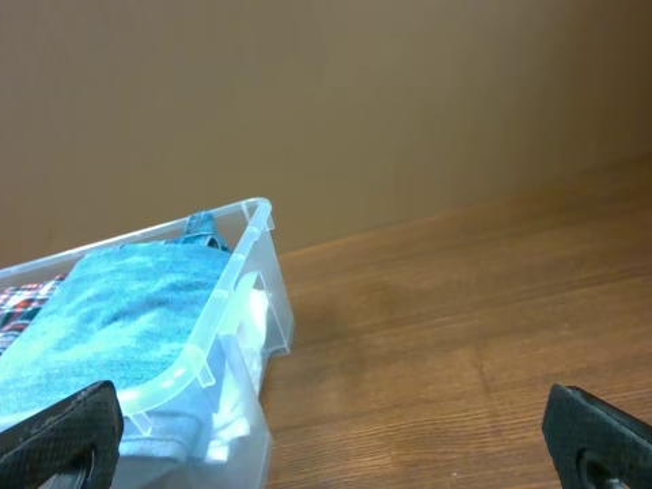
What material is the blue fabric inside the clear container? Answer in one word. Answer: Denim
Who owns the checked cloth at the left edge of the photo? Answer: The photo can't show who owns the checked cloth.
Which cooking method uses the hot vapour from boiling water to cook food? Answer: Steaming
So is the spot at pixel (334,198) further from the camera than 100cm, would you say? Yes or no? Answer: no
Which one is less deep in the scene, the spot at pixel (42,338) or the plain brown wall located at (319,94)? Answer: the spot at pixel (42,338)
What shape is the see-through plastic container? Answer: It is a rectangular, open-topped box with rounded corners.
